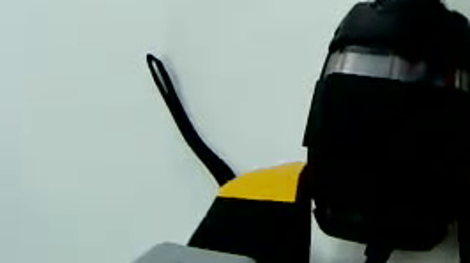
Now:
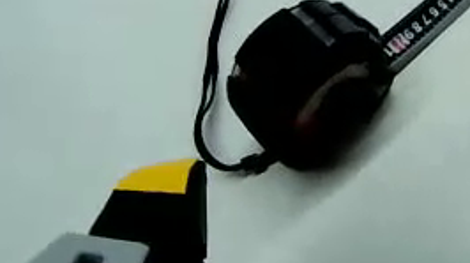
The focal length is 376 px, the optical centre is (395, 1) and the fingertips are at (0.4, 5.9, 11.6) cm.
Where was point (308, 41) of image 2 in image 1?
[406, 89]
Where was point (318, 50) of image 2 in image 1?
[424, 89]
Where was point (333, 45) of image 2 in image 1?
[426, 71]
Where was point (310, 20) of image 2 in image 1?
[382, 63]
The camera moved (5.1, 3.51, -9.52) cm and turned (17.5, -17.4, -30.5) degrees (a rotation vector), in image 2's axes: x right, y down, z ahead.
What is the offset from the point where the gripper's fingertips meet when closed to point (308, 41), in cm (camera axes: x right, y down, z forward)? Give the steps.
Match in image 1: (406, 89)
Lens distortion: small
Corrected for the turn = (406, 89) rotated by (-17.5, 17.4, 30.5) degrees = (439, 250)
Parallax in y = 250 − 41 = 209 px
Pixels from centre = 250 − 1 = 249 px
Depth = (focal length × move down − pixels from centre × move ahead) / parallax = (376 × 3.51 − 249 × (-9.52)) / 209 = (1319.76 − (-2370.48)) / 209 = 3690.24 / 209 = 17.7 cm
Right of the camera = (x − centre x) × depth / focal length = (308 − 395) × 17.7 / 376 = -4.1 cm
Down from the camera = (y − centre y) × depth / focal length = (41 − 1) × 17.7 / 376 = 1.9 cm
Offset = (right, down, depth) − fingertips = (-4.1, 1.9, 17.7) − (0.4, 5.9, 11.6) = (-4.5, -4.0, 6.1) cm
If I closed now, would that point be between the fingertips? no
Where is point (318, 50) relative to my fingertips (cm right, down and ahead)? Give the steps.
Match in image 1: (424, 89)
Lens distortion: small
Corrected for the turn = (424, 89) rotated by (-17.5, 17.4, 30.5) degrees = (458, 265)
Parallax in y = 265 − 50 = 215 px
Pixels from centre = 265 − 1 = 264 px
Depth = (focal length × move down − pixels from centre × move ahead) / parallax = (376 × 3.51 − 264 × (-9.52)) / 215 = (1319.76 − (-2513.28)) / 215 = 3833.04 / 215 = 17.8 cm
Right of the camera = (x − centre x) × depth / focal length = (318 − 395) × 17.8 / 376 = -3.6 cm
Down from the camera = (y − centre y) × depth / focal length = (50 − 1) × 17.8 / 376 = 2.3 cm
Offset = (right, down, depth) − fingertips = (-3.6, 2.3, 17.8) − (0.4, 5.9, 11.6) = (-4.0, -3.6, 6.2) cm
If I closed now, would that point be between the fingertips? no
